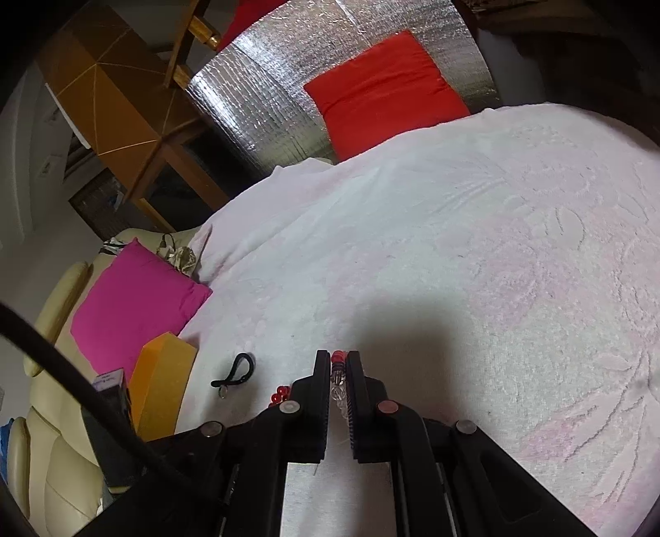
Input: Camera-to-spot at (289, 453) range?
A. 6.5 cm B. 3.7 cm
Output: A
Input: i need the depth for the spot at (297, 350)
A. 25.6 cm B. 13.2 cm
Output: A
Input: how far between the spot at (357, 286) and the spot at (289, 453)
A. 7.3 cm B. 12.2 cm C. 20.4 cm D. 34.0 cm
Output: C
Input: From this vantage point, how far off is the spot at (167, 183)?
A. 77.7 cm B. 37.2 cm C. 53.8 cm
Output: A
